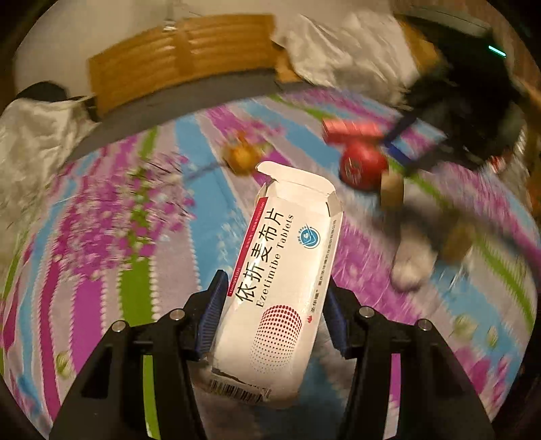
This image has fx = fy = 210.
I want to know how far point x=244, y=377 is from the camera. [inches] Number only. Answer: 3.2
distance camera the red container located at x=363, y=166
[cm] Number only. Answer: 26.4
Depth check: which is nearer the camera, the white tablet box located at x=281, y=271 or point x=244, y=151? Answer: white tablet box located at x=281, y=271
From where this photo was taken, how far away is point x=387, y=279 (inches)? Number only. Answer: 7.3
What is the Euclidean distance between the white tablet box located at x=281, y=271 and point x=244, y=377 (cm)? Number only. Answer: 5.9
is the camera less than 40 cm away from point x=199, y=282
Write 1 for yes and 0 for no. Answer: 1
